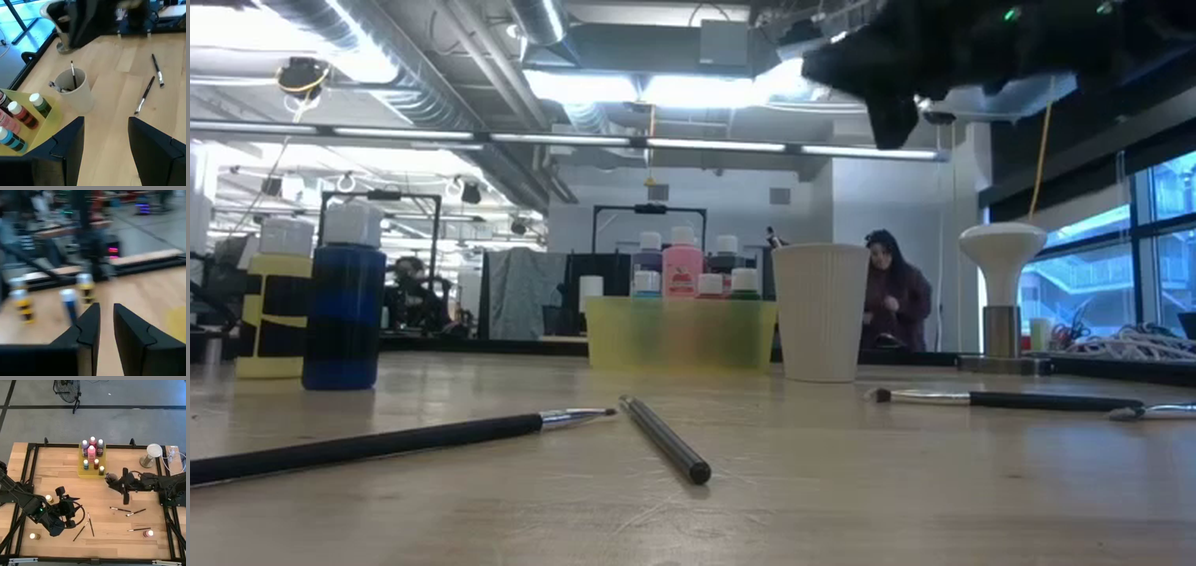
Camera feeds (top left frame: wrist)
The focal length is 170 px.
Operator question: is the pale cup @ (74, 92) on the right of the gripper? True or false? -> false
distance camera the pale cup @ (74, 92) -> 0.372 m
